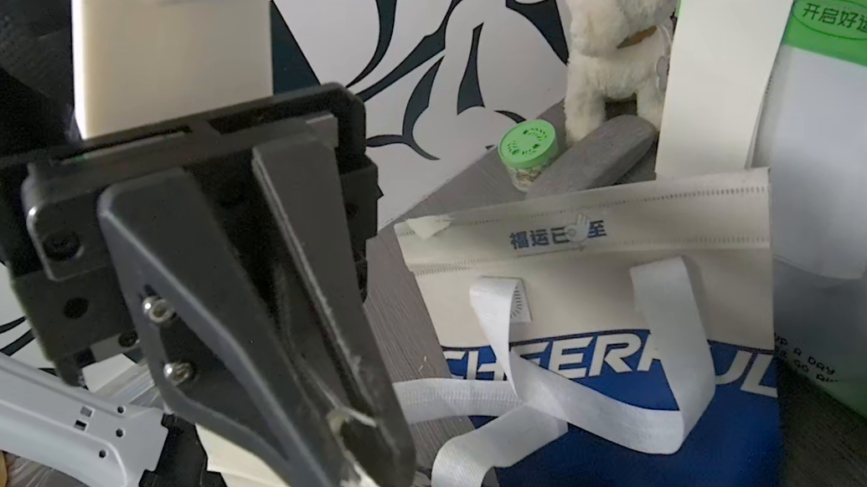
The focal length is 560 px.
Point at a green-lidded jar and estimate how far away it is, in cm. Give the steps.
Position in the image: (531, 147)
Edges: (509, 171), (550, 124)
Apparent size = √((550 - 509)² + (171 - 124)²) = 62 px
Actual size ≈ 7.1 cm
Distance from the camera = focal length · actual size / apparent size = 560 · 7.1 / 62 = 64.1 cm
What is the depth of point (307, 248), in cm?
13.3
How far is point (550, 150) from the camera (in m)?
0.637
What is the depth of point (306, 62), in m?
0.683
